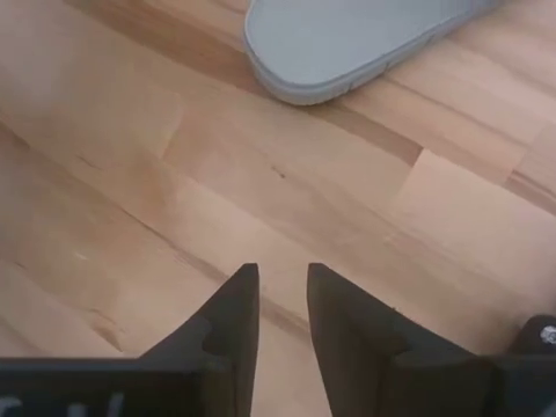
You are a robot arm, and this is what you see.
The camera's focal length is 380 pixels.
> how far sideways is the grey slide at (348,41) from the tool tip
I need it in meters.
right: 0.044 m
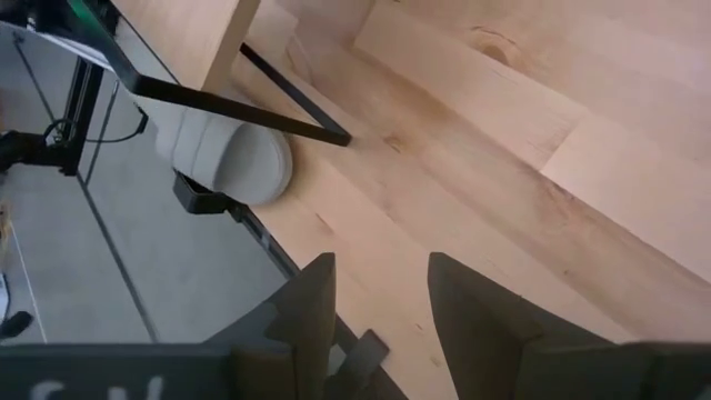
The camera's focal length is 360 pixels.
> how far sideways is the grey slide at (228,150) from the tool tip
I need it in meters.
left: 0.122 m
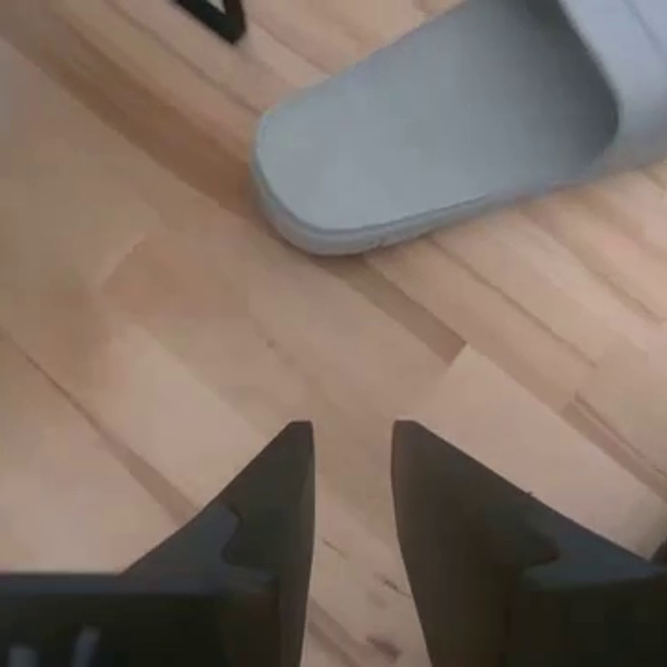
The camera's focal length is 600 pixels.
> how far sideways is the grey slide at (567,102) from the tool tip
I need it in meters.
right: 0.100 m
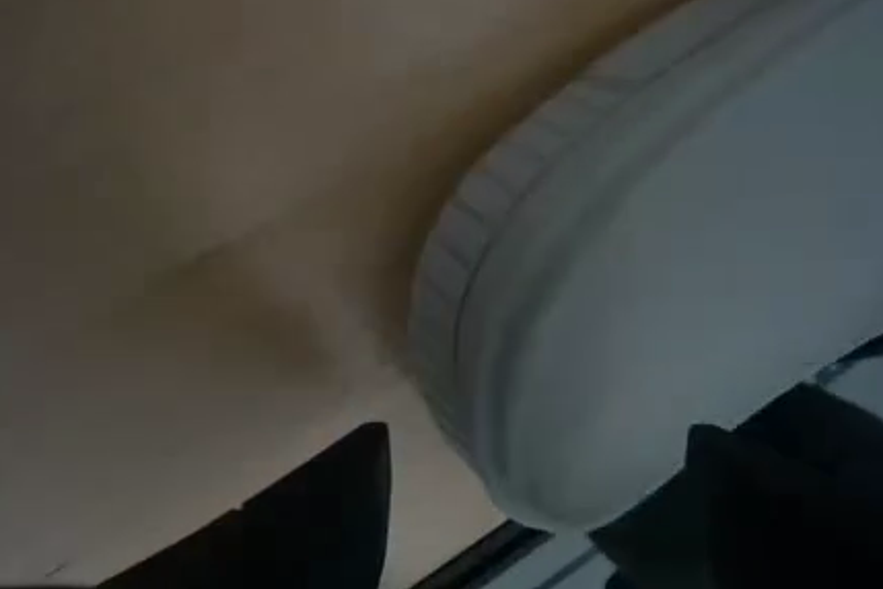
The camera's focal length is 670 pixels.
> how far sideways is the slide at (680,276) from the tool tip
I need it in meters.
right: 0.024 m
